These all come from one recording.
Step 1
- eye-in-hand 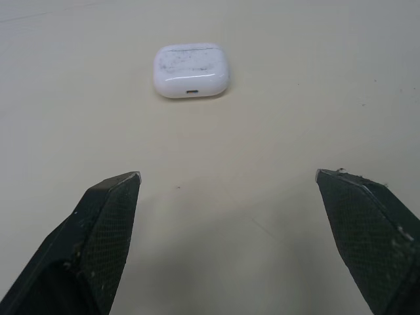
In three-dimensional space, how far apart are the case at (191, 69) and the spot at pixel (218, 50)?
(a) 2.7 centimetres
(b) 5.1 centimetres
(a)
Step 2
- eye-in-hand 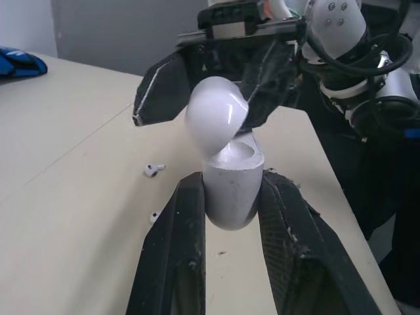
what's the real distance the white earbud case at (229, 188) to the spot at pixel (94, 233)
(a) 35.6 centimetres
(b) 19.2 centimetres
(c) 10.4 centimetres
(b)
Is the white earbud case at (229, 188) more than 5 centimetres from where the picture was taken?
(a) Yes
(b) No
(a)
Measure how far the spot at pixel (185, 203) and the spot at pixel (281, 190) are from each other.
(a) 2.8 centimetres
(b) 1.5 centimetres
(a)
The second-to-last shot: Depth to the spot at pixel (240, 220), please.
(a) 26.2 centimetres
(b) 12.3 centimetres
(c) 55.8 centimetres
(b)
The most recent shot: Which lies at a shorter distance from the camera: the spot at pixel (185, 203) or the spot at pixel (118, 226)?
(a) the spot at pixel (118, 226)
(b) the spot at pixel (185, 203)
(b)
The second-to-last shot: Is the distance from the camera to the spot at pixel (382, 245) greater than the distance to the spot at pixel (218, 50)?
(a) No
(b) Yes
(a)
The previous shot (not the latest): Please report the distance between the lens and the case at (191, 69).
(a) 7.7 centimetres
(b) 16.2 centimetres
(b)
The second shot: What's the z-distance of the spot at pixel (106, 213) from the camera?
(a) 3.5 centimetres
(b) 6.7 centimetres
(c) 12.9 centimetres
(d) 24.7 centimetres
(d)
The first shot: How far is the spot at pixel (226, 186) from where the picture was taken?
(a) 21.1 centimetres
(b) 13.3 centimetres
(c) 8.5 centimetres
(b)
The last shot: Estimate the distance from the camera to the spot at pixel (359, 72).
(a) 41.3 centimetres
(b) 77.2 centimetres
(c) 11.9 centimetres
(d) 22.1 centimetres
(d)
